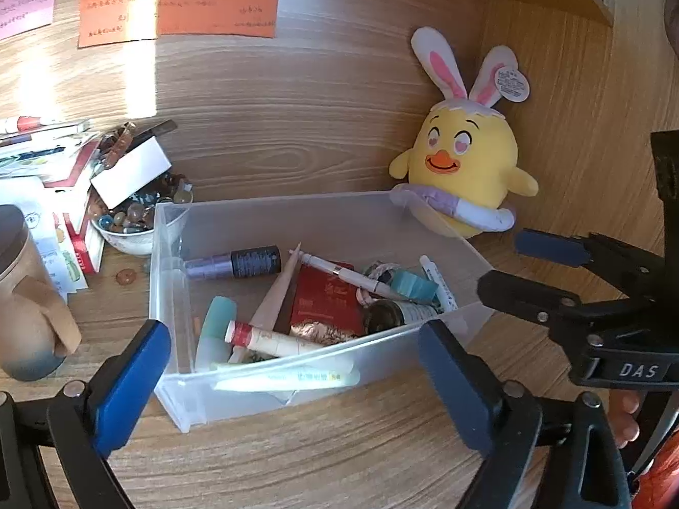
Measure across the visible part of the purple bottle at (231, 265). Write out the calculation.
True size ≈ 8.8 cm
Edges: (186, 272), (281, 258)
Apparent size = √((281 − 186)² + (272 − 258)²) = 96 px
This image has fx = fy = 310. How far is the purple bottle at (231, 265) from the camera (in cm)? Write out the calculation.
Distance from the camera = focal length × true size / apparent size = 310 × 8.8 / 96 = 28.4 cm
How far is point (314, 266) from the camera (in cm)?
29.5
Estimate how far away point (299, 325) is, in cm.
21.2
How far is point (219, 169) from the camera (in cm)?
36.0
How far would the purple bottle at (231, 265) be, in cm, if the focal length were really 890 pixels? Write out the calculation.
Distance from the camera = focal length × true size / apparent size = 890 × 8.8 / 96 = 81.6 cm
